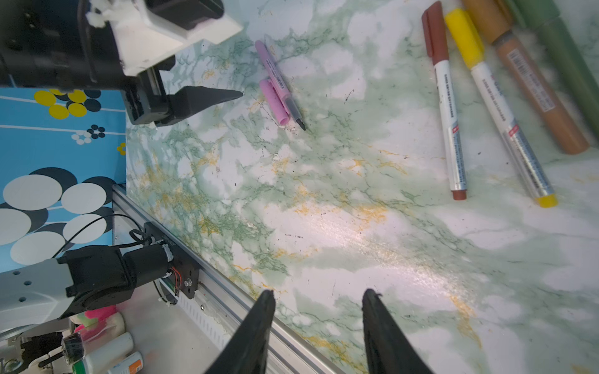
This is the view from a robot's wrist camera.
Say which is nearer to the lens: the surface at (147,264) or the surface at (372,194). The surface at (372,194)
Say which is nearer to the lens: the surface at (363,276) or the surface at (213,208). The surface at (363,276)
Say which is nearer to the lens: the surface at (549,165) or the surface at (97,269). The surface at (549,165)
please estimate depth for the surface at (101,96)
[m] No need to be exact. 0.50 m
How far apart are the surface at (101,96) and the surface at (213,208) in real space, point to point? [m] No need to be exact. 0.45 m
